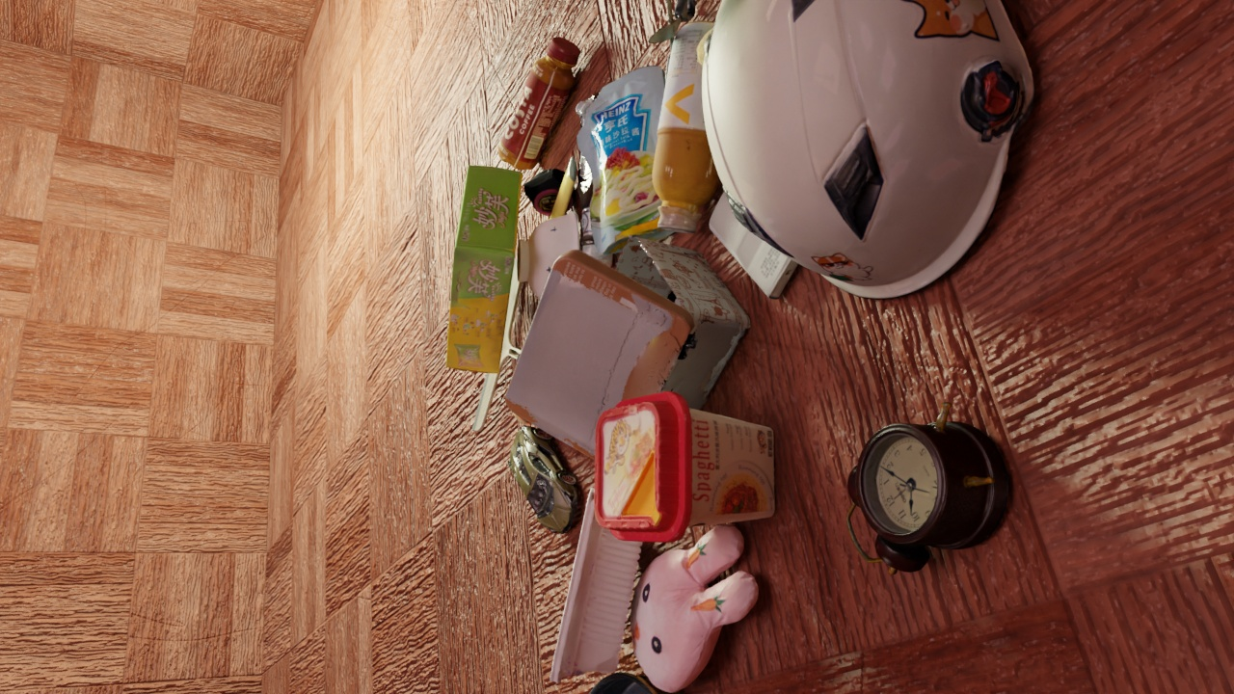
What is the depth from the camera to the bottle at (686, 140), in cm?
82.8
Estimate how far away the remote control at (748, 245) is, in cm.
77.0
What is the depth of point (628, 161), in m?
0.909
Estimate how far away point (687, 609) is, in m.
0.741
